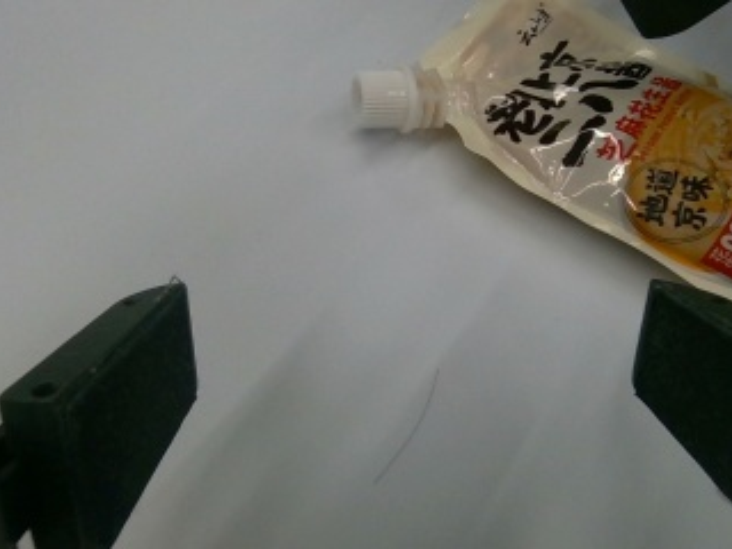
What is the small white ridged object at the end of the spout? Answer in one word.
Cap
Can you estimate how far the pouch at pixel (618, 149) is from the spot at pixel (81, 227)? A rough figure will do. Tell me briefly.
That's roughly 16 centimeters.
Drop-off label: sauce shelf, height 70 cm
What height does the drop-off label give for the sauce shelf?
The label gives a height of 70 cm.
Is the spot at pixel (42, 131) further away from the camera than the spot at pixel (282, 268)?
Yes
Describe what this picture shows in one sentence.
A cream and orange pouch with a white screw cap and Chinese writing lies on a pale surface, with dark gripper parts at the edges of the view.
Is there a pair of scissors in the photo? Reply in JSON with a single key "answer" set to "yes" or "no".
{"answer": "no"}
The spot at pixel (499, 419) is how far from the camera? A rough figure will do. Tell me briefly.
Approximately 12 centimeters.
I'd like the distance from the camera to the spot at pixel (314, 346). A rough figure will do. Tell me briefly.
Around 13 centimeters.
